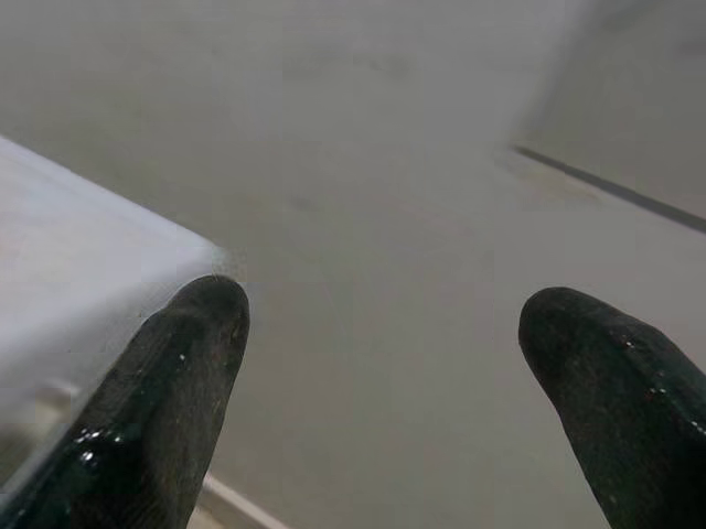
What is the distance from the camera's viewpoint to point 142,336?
0.233 ft

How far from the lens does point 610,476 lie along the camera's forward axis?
0.073 metres

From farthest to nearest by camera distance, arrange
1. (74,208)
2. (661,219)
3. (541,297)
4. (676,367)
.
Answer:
(661,219), (74,208), (541,297), (676,367)

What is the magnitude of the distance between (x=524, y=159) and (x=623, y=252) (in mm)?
134

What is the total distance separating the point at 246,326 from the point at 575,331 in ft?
0.220

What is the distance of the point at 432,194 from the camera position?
502 millimetres

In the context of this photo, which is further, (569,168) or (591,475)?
(569,168)

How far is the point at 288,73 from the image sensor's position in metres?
0.518

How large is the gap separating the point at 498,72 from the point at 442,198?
13.7 centimetres

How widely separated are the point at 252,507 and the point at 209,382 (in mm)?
904

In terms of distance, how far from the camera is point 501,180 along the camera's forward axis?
0.468 metres

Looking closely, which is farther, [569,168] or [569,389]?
[569,168]

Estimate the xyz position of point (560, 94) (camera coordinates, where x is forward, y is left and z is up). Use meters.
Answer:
(0.420, -0.189, 0.164)

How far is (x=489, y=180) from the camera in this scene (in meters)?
0.473

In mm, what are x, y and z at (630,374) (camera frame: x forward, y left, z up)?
(68, -41, -16)

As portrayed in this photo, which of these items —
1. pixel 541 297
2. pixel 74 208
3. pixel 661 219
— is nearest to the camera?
pixel 541 297

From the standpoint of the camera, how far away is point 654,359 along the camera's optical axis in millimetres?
68

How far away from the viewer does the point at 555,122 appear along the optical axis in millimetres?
430

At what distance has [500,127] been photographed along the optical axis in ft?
1.479

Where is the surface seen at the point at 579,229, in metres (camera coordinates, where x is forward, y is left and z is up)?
(0.454, -0.222, 0.039)

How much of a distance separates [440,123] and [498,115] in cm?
5.8

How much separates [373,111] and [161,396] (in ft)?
1.562

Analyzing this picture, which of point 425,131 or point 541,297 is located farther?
point 425,131
